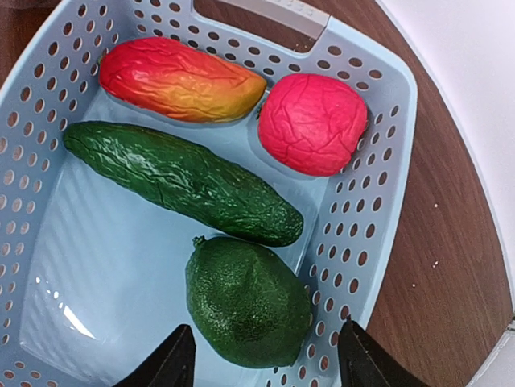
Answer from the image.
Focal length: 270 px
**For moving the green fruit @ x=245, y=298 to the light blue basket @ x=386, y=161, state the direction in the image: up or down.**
up

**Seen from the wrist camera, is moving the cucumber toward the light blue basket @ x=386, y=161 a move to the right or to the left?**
right

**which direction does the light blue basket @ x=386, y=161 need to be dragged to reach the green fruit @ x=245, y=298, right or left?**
left

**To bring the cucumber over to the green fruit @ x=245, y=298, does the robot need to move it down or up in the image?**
down

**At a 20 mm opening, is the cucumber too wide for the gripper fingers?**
yes

